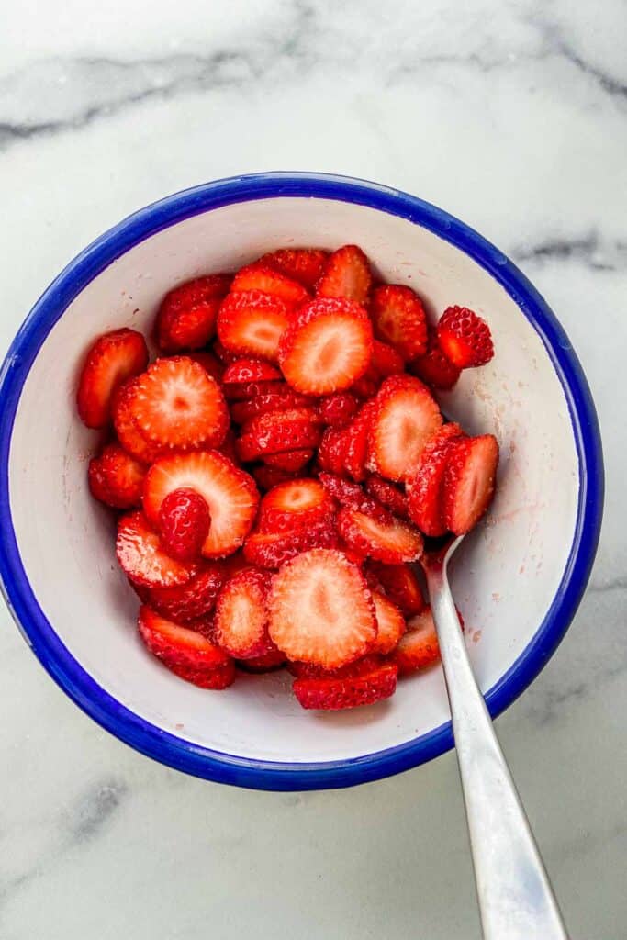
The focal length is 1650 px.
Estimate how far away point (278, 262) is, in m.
0.49
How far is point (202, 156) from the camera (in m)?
0.52
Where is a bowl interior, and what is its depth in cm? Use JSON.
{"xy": [479, 403], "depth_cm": 49.3}
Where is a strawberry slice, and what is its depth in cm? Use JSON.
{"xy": [321, 610], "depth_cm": 46.3}
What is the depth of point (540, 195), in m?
0.53
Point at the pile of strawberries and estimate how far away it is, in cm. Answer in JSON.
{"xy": [288, 471], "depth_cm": 49.2}
